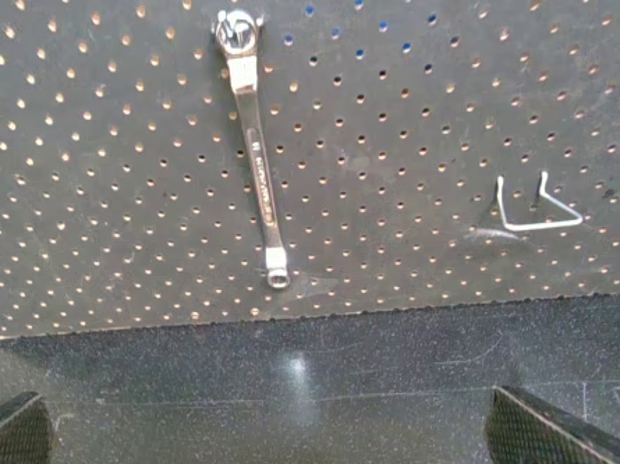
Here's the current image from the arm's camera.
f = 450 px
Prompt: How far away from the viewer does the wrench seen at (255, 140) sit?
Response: about 28.4 centimetres

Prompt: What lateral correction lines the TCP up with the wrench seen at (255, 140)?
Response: left by 1.6 centimetres

